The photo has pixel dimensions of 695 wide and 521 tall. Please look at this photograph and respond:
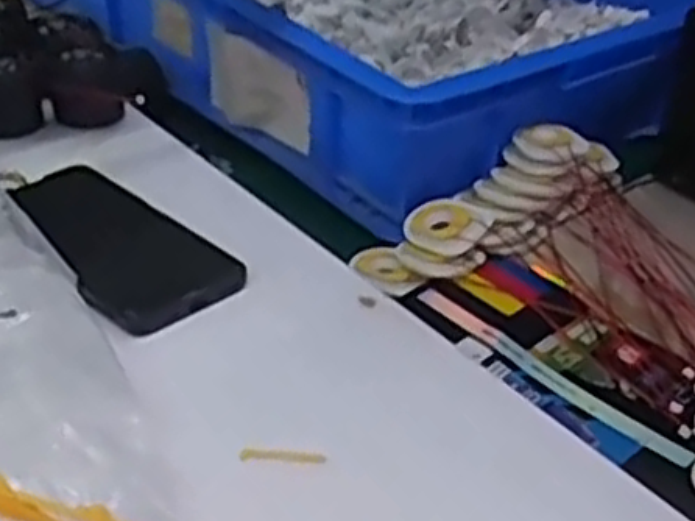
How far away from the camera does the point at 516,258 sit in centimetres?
66.0

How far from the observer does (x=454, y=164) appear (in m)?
0.728

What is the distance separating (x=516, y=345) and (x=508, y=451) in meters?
0.126

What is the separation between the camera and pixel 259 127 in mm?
803

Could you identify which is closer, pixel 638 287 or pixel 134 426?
pixel 134 426

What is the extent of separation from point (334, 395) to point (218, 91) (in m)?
0.383

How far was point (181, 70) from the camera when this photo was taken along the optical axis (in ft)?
2.875

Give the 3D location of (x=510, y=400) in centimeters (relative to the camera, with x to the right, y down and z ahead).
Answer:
(8.5, 7.3, 52.2)

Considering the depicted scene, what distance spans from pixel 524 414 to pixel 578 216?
0.210 metres

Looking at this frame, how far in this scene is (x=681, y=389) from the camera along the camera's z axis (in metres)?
0.578

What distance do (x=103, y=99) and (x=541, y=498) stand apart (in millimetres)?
462

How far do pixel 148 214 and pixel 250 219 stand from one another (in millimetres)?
60

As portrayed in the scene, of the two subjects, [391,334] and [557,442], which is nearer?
[557,442]

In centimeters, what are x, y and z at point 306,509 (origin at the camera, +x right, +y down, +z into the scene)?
(-1.8, 11.1, 45.9)

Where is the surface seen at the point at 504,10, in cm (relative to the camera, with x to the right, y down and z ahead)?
(15.3, -24.3, 98.8)

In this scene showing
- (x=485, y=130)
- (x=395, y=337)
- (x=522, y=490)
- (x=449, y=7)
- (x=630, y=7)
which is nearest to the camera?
(x=522, y=490)

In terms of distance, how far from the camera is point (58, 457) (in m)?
0.432

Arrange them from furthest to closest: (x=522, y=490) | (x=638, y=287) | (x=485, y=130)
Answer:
(x=485, y=130) > (x=638, y=287) > (x=522, y=490)

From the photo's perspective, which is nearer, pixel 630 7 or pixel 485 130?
pixel 485 130

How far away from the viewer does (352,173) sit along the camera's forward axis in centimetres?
74.0

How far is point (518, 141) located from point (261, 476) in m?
0.356

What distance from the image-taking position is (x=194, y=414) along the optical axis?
1.644 ft

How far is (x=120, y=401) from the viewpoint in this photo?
47.8 centimetres
